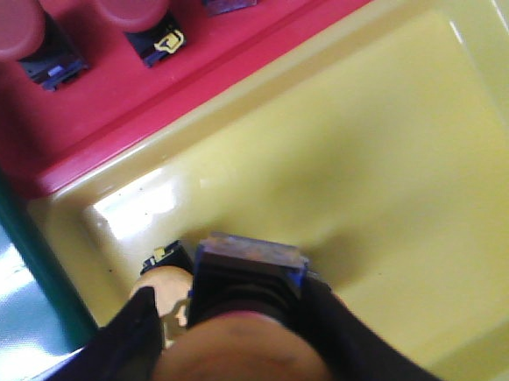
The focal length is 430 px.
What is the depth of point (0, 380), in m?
0.224
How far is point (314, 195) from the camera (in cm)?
29.2
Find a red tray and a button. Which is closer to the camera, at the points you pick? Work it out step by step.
Red tray: pixel (107, 115), depth ~ 28.4 cm
Button: pixel (246, 372), depth ~ 7.7 cm
Depths: 7.7 < 28.4
Closer: button
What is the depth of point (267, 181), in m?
0.291
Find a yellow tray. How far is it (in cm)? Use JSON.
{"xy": [369, 175], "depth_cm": 29.2}
